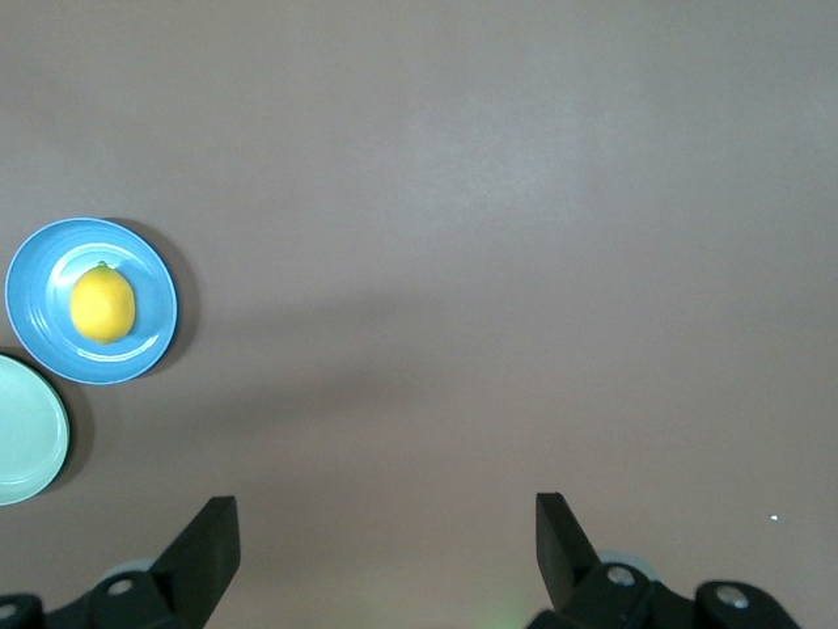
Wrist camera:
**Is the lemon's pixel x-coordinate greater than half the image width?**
no

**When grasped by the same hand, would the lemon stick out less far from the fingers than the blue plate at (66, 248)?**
yes

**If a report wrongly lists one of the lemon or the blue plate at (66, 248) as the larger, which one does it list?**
the lemon

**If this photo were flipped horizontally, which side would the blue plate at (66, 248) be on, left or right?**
right

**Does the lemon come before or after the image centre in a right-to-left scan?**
after

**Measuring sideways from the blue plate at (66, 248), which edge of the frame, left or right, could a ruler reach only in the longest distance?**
right

